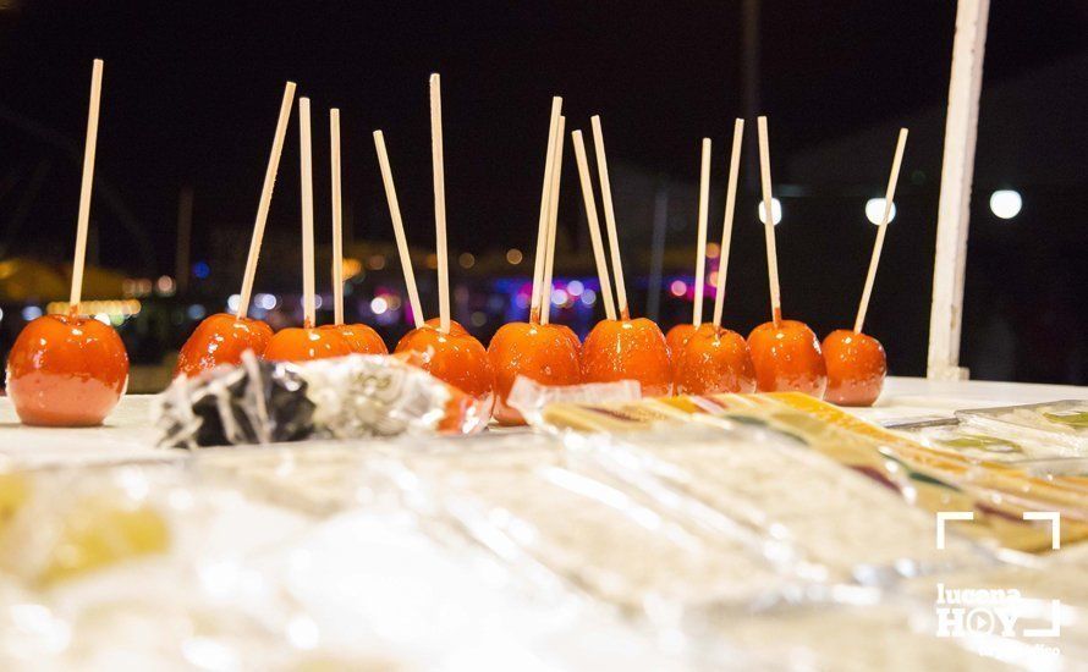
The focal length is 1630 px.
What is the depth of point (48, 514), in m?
0.706
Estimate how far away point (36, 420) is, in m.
1.166
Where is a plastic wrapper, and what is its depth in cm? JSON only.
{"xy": [785, 500], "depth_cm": 79.6}
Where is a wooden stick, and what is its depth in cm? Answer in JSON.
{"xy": [440, 202], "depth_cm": 120.5}
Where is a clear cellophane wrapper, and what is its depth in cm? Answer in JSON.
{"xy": [312, 402], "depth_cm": 93.9}
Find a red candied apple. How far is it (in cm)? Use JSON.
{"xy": [532, 361], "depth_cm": 126.3}
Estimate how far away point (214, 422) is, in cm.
93.4
